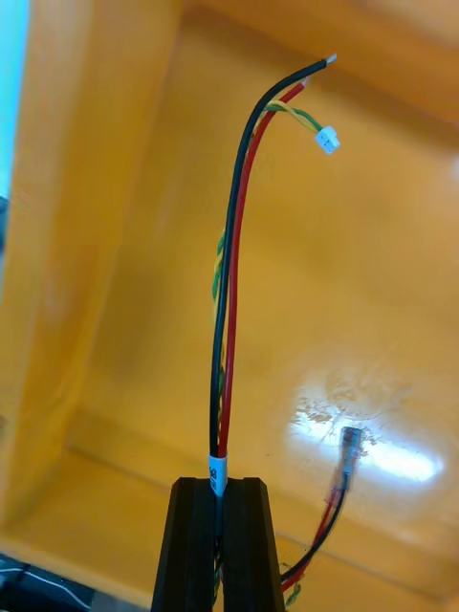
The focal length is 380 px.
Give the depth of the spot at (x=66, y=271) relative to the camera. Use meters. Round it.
It's 0.15 meters away.

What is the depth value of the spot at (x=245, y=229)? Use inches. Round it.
The camera is 7 inches from the spot at (x=245, y=229).

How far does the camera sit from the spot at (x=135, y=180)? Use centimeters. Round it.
Depth: 18 centimeters.

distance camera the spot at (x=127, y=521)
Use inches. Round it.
About 10 inches from the camera.

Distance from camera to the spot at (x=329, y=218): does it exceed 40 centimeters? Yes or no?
no

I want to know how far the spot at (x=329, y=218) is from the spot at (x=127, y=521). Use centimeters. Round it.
I get 23 centimeters.

